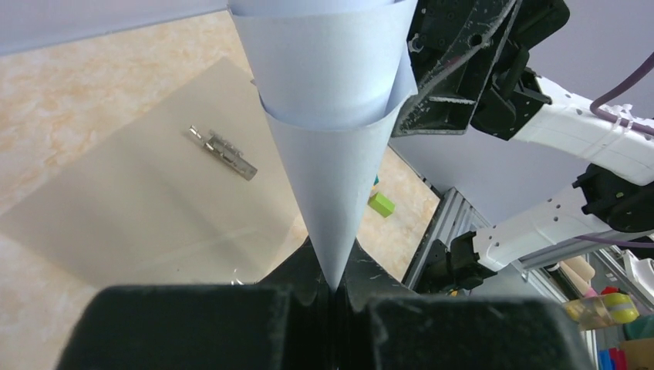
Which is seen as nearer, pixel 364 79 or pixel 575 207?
pixel 364 79

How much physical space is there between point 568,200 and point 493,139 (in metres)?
0.373

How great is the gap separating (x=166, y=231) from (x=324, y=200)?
0.462 metres

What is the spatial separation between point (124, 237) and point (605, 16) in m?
0.837

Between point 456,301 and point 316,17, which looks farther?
point 316,17

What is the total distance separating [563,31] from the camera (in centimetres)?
60.4

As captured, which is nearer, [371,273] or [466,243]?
[371,273]

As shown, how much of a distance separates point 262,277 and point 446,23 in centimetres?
42.9

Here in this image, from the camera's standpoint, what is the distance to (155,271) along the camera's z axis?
1.452 ft

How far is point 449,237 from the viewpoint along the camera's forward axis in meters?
0.818

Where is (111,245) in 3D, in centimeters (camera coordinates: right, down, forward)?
(-28.8, 7.9, 43.0)

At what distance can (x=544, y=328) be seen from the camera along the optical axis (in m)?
0.031

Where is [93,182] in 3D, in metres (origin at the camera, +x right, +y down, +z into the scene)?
(-0.330, -0.004, 0.456)

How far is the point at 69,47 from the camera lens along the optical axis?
0.535 meters

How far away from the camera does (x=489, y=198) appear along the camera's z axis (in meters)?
0.902

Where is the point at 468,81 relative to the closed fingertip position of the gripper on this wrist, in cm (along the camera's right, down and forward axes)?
(9.4, -9.1, 8.0)

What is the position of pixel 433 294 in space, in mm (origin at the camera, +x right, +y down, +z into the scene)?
(201, 218, 660)

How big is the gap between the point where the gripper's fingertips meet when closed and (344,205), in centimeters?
6.7

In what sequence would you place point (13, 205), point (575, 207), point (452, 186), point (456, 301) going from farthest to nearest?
point (452, 186) > point (575, 207) > point (13, 205) > point (456, 301)

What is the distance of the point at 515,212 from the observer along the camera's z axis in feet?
2.895

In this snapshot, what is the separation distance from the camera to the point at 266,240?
21.73 inches

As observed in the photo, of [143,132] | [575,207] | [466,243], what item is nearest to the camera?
[575,207]

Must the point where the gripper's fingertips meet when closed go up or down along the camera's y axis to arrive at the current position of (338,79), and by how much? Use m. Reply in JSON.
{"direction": "up", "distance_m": 0.041}

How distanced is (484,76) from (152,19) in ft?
2.219

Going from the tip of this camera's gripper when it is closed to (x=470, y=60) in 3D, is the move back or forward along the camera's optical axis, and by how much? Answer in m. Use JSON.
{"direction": "forward", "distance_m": 0.076}

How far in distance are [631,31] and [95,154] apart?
0.878 m

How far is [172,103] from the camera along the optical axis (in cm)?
58.6
